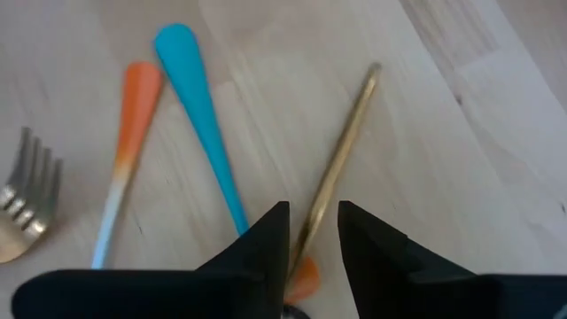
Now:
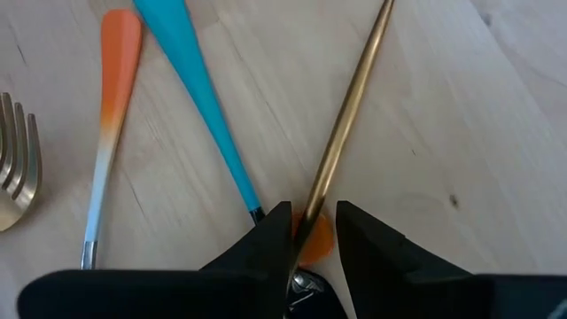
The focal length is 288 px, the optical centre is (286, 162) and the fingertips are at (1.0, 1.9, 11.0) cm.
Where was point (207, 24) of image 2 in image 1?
[221, 82]
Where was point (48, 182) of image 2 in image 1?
[58, 216]
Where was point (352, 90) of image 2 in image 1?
[343, 140]
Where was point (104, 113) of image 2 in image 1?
[119, 152]
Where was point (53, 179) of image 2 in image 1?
[62, 212]
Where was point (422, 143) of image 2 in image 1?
[401, 199]
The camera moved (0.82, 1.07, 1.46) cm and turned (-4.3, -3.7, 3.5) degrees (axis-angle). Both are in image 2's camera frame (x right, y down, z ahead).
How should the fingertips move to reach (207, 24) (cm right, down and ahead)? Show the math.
In image 1: (221, 82)
Lens distortion: small
With the camera's turn undone = (221, 82) rotated by (4.3, 3.7, -3.5) degrees = (234, 63)
Shift in y = 63 - 24 = 39 px
Pixels from centre = 63 - 162 = -99 px
Depth = (focal length * move down - pixels from centre * move ahead) / shift = (288 * 1.07 - (-99) * 1.46) / 39 = (308.16 - (-144.54)) / 39 = 452.7 / 39 = 11.6 cm
Right of the camera = (x - centre x) * depth / focal length = (207 - 286) * 11.6 / 288 = -3.2 cm
Down from the camera = (y - centre y) * depth / focal length = (24 - 162) * 11.6 / 288 = -5.6 cm
From the fingertips = (right, down, depth) - fingertips = (-3.2, -5.6, 11.6) - (1.0, 1.9, 11.0) = (-4.2, -7.5, 0.6) cm
If I closed now, would that point be between the fingertips? no
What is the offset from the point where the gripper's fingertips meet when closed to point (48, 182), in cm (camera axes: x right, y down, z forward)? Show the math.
In image 1: (58, 216)
Lens distortion: small
With the camera's turn undone = (58, 216) rotated by (4.3, 3.7, -3.5) degrees = (92, 204)
Shift in x = 92 - 48 = 44 px
Pixels from centre = 92 - 286 = -194 px
Depth = (focal length * move right - pixels from centre * move ahead) / shift = (288 * 0.82 - (-194) * 1.46) / 44 = (236.16 - (-283.24)) / 44 = 519.4 / 44 = 11.8 cm
Right of the camera ≈ -9.9 cm
Down from the camera ≈ 0.9 cm
From the fingertips = (right, down, depth) - fingertips = (-9.9, 0.9, 11.8) - (1.0, 1.9, 11.0) = (-10.9, -1.0, 0.8) cm
If I closed now, would that point be between the fingertips? no
